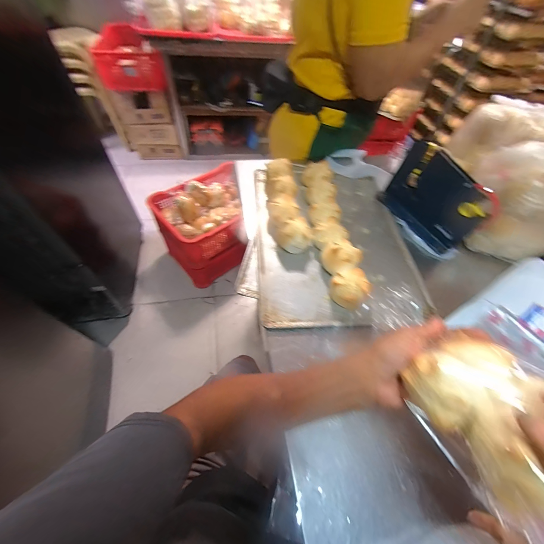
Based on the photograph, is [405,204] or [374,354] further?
[405,204]

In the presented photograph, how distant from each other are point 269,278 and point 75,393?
4.241 feet

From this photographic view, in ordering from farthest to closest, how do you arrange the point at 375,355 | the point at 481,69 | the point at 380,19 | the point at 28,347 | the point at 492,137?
1. the point at 481,69
2. the point at 28,347
3. the point at 492,137
4. the point at 380,19
5. the point at 375,355

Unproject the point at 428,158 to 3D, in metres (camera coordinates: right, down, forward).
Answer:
(0.330, -0.239, 0.530)

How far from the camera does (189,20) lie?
4.122ft

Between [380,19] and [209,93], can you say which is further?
[209,93]

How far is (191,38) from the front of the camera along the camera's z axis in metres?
1.34

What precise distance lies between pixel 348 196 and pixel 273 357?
1.486 feet

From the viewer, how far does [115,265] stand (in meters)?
1.10

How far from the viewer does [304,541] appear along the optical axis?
0.29 metres

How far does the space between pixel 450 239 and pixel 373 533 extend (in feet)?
1.75

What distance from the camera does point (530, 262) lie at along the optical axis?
0.51 m

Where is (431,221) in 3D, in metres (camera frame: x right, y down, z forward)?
(0.363, -0.114, 0.569)

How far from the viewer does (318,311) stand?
18.18 inches

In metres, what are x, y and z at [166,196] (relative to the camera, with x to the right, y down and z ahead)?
(-0.476, -0.340, 1.133)

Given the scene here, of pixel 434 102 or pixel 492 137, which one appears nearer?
pixel 492 137

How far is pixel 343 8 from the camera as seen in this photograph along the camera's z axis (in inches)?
19.37

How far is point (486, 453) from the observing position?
197mm

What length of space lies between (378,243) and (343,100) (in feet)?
1.27

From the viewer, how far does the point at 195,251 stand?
107.1 cm

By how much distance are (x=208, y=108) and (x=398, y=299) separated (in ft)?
5.87

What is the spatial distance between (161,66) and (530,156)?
1.71 m

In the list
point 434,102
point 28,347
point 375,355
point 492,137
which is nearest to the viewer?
point 375,355
